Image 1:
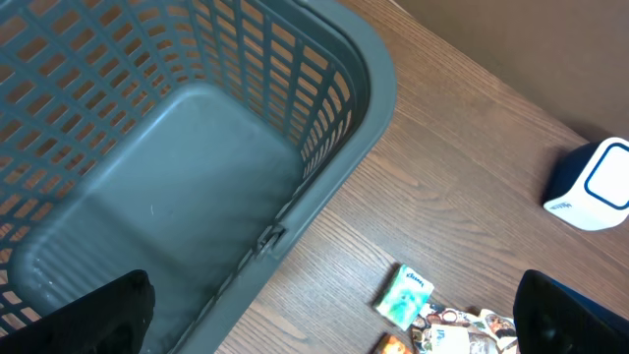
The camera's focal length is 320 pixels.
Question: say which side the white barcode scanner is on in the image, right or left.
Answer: right

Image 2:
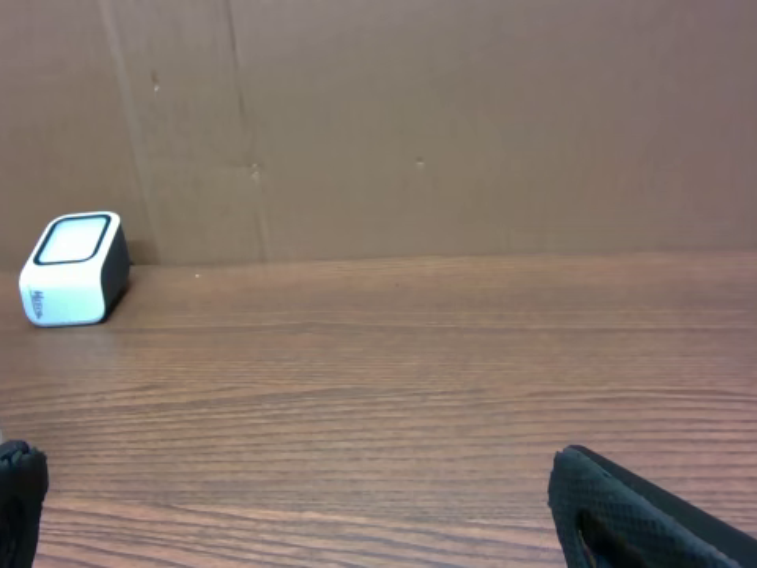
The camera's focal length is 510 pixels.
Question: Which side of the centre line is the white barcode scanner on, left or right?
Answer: left

